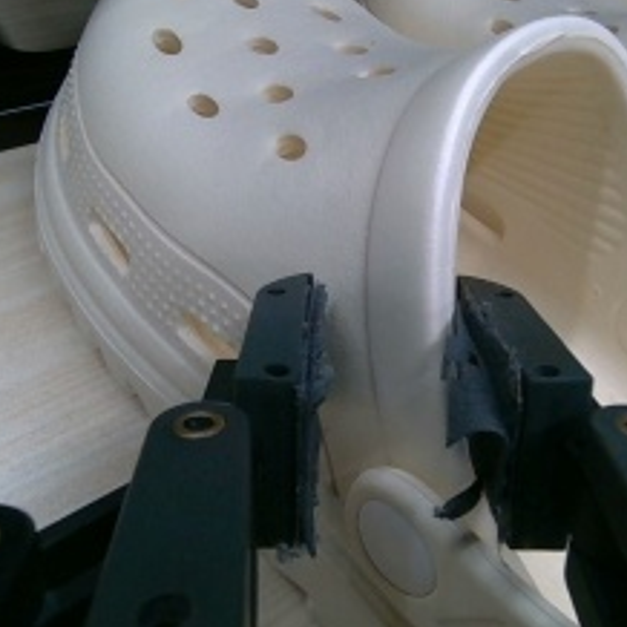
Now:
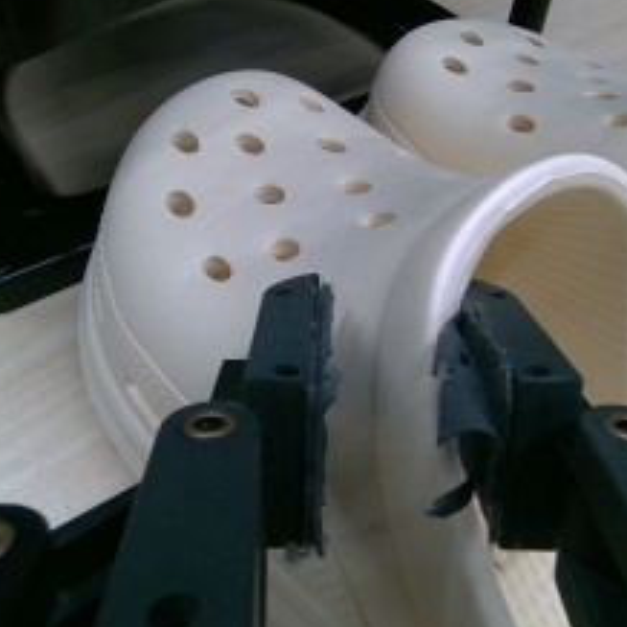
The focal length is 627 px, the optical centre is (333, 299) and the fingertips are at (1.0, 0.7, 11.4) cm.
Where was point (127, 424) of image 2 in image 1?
[86, 267]
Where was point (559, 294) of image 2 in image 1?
[536, 181]
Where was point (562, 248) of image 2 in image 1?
[543, 134]
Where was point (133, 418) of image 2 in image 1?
[93, 260]
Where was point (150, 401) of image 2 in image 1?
[116, 236]
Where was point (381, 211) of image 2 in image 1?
[377, 67]
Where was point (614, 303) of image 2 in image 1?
[586, 189]
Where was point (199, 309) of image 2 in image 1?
[183, 142]
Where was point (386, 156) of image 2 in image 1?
[381, 32]
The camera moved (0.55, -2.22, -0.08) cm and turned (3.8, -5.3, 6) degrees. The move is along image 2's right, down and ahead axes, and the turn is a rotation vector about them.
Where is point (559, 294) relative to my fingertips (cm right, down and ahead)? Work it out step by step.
Same point in image 1: (536, 181)
Lens distortion: small
Without the rotation = (536, 181) rotated by (-3.8, 5.3, -6) degrees = (588, 196)
Parallax in y = 196 - 294 = -98 px
Pixels from centre = 196 - 299 = -103 px
Depth = (focal length * move down - pixels from centre * move ahead) / parallax = (627 * (-2.22) - (-103) * (-0.08)) / (-98) = (-1391.94 - 8.24) / (-98) = -1400.18 / (-98) = 14.3 cm
Right of the camera = (x - centre x) * depth / focal length = (559 - 333) * 14.3 / 627 = 5.2 cm
Down from the camera = (y - centre y) * depth / focal length = (294 - 299) * 14.3 / 627 = -0.1 cm
Offset = (right, down, depth) - fingertips = (5.2, -0.1, 14.3) - (1.0, 0.7, 11.4) = (4.2, -0.8, 2.9) cm
Between the fingers? no
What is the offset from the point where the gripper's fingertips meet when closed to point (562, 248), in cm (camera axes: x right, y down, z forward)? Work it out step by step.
Same point in image 1: (543, 134)
Lens distortion: small
Without the rotation = (543, 134) rotated by (-3.8, 5.3, -6) degrees = (589, 148)
Parallax in y = 148 - 248 = -100 px
Pixels from centre = 148 - 299 = -151 px
Depth = (focal length * move down - pixels from centre * move ahead) / parallax = (627 * (-2.22) - (-151) * (-0.08)) / (-100) = (-1391.94 - 12.08) / (-100) = -1404.02 / (-100) = 14.0 cm
Right of the camera = (x - centre x) * depth / focal length = (562 - 333) * 14.0 / 627 = 5.1 cm
Down from the camera = (y - centre y) * depth / focal length = (248 - 299) * 14.0 / 627 = -1.1 cm
Offset = (right, down, depth) - fingertips = (5.1, -1.1, 14.0) - (1.0, 0.7, 11.4) = (4.1, -1.8, 2.6) cm
Between the fingers? no
